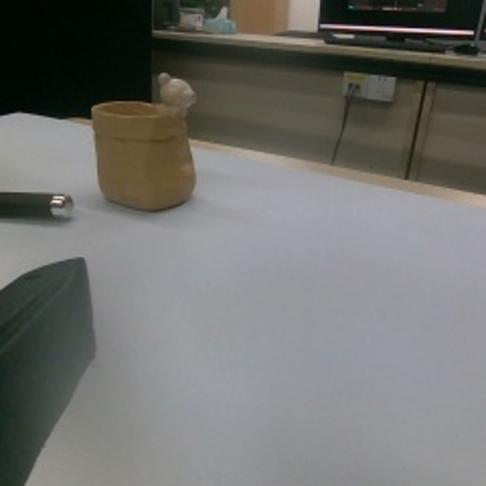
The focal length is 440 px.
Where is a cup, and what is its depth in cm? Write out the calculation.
Location: (146, 171)
Endpoints: (98, 159), (189, 150)
Span in the image = √((189 - 98)² + (159 - 150)²) = 91 px
Real span ≈ 7.5 cm
Distance = focal length × real span / span in the image = 440 × 7.5 / 91 = 36.3 cm
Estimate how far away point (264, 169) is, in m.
0.483
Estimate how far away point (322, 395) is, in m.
0.198
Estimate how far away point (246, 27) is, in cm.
238.7
